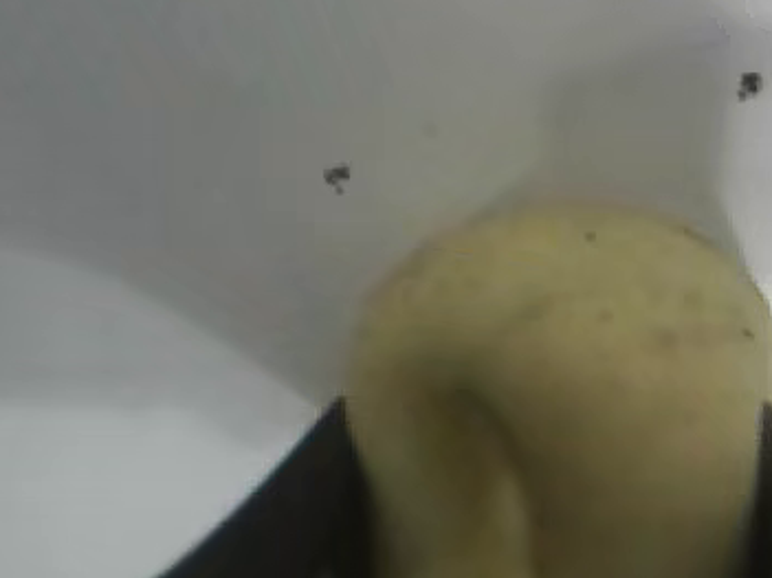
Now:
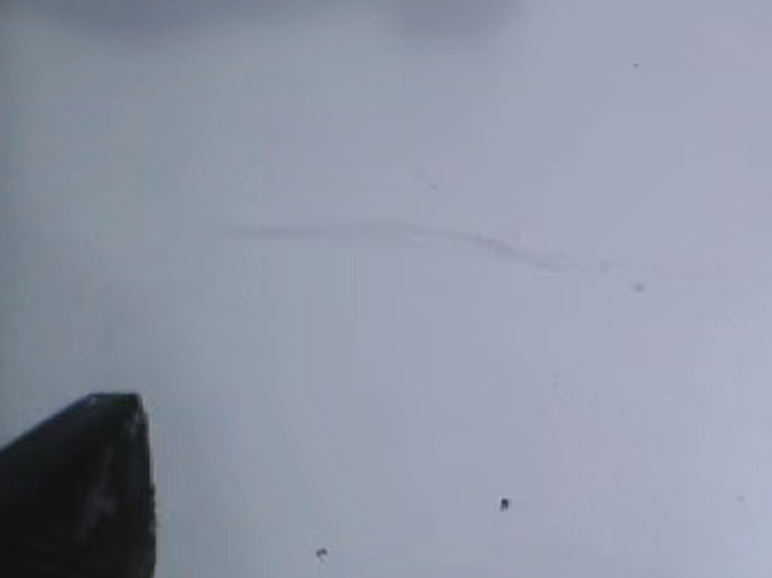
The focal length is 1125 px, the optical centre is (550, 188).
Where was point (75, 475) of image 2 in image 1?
on the gripper
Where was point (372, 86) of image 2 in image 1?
out of view
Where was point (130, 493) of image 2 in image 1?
on the gripper
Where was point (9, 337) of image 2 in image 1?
out of view
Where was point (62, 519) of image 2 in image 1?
on the gripper
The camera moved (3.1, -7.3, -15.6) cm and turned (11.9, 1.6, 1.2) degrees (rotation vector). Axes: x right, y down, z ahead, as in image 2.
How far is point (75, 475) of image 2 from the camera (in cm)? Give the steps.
Same point in image 1: it moves with the camera, so can't triangulate
Depth by eye ≈ 10.2 cm
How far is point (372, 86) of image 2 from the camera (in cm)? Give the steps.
Same point in image 1: out of view, so can't triangulate
Depth by eye ≈ 27.0 cm
